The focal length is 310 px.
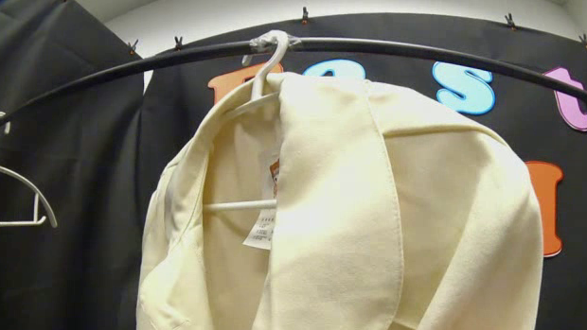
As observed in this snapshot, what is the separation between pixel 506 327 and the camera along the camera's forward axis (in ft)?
0.350

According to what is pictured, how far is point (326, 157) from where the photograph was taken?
171 millimetres

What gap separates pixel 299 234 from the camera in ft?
0.488

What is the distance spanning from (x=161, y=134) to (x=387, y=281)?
1.195 metres

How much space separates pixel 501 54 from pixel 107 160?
1579mm

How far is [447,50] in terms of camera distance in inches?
11.57

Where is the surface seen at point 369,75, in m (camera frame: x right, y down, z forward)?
(0.259, -0.386, 1.040)

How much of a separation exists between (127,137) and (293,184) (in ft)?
3.785

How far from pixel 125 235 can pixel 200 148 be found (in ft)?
2.858

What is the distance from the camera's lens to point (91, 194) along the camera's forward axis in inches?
33.76

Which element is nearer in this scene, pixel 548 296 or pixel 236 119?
pixel 236 119

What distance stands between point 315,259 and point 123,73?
0.338m

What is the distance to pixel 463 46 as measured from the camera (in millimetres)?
1025

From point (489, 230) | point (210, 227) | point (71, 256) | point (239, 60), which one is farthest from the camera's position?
point (239, 60)

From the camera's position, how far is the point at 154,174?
3.516ft

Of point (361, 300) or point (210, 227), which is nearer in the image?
point (361, 300)

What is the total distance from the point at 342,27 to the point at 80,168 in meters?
1.177

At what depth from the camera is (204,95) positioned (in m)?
1.191

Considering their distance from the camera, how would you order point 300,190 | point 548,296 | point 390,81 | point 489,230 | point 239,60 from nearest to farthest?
1. point 489,230
2. point 300,190
3. point 548,296
4. point 390,81
5. point 239,60

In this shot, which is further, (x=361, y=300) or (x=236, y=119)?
(x=236, y=119)

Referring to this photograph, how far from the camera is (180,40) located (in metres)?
1.449

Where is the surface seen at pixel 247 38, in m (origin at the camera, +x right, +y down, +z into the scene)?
(-0.224, -0.689, 1.293)

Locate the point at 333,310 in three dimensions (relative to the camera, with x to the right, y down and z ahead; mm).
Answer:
(19, 79, 128)
